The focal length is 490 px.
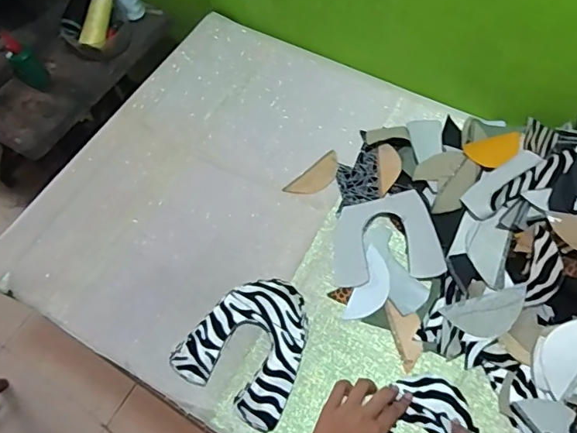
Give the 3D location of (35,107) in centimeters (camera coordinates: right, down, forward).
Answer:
(-45.4, -20.0, 89.7)

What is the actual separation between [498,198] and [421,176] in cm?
11.2

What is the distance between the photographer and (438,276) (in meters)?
0.66

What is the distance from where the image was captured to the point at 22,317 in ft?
4.96

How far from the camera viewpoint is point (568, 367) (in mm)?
568

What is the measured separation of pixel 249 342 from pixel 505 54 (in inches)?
20.78

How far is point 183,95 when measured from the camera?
2.827ft

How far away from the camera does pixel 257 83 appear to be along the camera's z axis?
0.88m

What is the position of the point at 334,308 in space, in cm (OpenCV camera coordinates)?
(6.4, 12.4, 68.2)

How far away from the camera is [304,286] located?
2.304 feet

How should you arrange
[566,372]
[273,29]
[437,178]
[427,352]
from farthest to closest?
[273,29] → [437,178] → [427,352] → [566,372]

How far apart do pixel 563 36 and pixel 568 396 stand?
1.437ft

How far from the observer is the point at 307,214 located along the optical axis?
748mm

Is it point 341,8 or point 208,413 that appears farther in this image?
point 341,8

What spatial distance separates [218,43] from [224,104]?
137 millimetres

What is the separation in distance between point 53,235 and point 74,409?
81.5 cm

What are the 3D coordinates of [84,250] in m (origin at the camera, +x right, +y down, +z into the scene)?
(-0.304, 0.048, 0.761)

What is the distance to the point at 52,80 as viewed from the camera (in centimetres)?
95.3

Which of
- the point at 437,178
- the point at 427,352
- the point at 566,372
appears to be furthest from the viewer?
the point at 437,178

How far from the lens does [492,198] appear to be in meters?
0.66

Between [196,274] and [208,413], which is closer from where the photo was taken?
[208,413]

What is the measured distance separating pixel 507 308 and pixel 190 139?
0.55 metres

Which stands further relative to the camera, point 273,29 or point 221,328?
point 273,29
